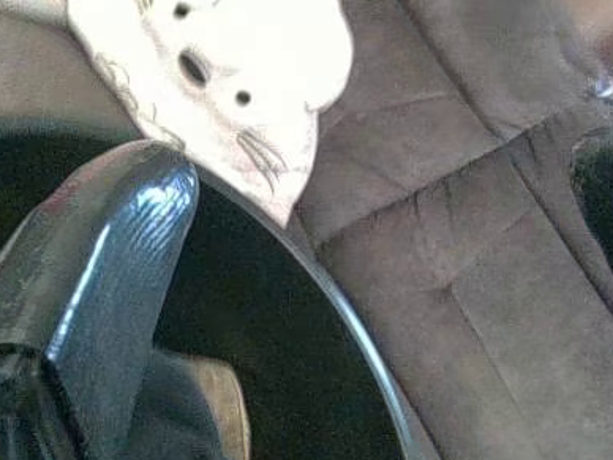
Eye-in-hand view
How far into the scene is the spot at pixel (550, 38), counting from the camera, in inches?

39.0

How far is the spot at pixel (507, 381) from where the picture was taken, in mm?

892

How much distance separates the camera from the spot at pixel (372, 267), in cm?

96.1

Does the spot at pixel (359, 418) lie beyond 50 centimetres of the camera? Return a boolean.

false

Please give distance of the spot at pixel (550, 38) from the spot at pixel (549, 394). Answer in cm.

52.7

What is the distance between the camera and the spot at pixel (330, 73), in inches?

31.5

